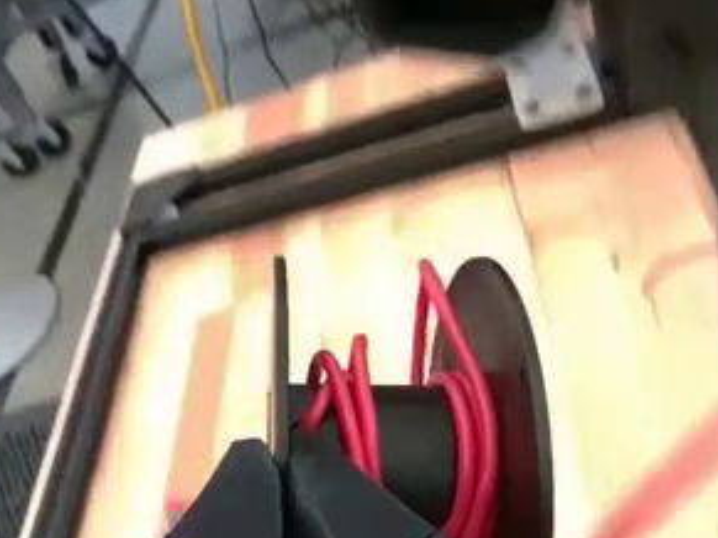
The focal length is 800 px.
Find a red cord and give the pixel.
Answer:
(363, 403)

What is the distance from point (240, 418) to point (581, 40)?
0.313 meters

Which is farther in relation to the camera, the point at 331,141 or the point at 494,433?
the point at 331,141

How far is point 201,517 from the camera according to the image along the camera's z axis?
0.074 m

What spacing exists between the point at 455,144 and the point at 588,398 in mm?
218

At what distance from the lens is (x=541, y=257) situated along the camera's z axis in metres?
0.482

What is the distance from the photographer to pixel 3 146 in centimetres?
248.0

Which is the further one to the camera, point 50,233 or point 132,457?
point 50,233

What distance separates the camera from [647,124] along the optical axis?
536mm

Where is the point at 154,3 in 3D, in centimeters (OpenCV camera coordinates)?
(-81.4, -105.1, 314.3)

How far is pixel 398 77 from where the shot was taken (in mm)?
669

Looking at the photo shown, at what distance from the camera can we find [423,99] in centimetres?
59.8

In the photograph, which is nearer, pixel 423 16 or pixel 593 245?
pixel 423 16

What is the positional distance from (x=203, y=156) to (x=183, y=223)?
104mm

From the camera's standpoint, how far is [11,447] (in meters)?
0.768

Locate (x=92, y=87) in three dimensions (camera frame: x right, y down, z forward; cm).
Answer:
(-97.2, -66.6, 284.2)

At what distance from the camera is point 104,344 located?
0.529 meters

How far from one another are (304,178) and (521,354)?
477mm
